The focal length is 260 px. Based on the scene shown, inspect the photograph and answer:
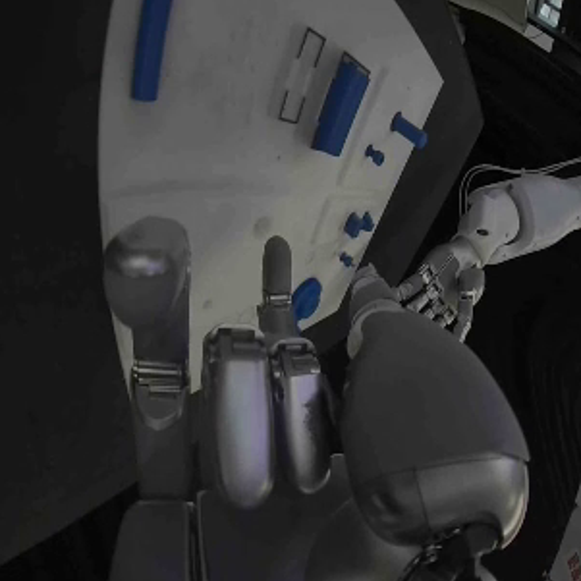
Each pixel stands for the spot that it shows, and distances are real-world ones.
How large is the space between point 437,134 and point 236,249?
15.64 inches

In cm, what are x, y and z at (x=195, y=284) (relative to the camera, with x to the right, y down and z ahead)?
(-7.7, -0.4, 20.7)

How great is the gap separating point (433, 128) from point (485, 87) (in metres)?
1.11

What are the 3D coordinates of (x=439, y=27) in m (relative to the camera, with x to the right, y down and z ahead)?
(0.172, -0.269, 0.228)

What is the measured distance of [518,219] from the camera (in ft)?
1.07

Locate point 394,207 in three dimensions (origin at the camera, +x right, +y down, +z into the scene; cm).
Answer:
(18.3, -12.1, 43.1)

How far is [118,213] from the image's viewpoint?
5.69 inches

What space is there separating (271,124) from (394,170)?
0.24 m

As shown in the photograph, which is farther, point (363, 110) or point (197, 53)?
point (363, 110)

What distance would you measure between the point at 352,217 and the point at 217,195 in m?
0.20

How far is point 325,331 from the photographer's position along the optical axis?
541 mm

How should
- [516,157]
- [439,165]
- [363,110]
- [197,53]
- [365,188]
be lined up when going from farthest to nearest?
[516,157]
[439,165]
[365,188]
[363,110]
[197,53]

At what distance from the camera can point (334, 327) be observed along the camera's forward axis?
57.3cm

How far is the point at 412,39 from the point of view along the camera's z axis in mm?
214

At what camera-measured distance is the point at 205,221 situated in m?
0.18

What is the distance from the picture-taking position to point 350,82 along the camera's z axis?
0.17 meters

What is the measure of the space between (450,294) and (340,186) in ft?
0.78

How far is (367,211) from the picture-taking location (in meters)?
0.36

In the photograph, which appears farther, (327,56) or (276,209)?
(276,209)

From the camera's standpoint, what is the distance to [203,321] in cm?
24.0

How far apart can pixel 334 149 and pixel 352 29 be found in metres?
0.09

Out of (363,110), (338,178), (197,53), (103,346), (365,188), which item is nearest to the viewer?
(197,53)
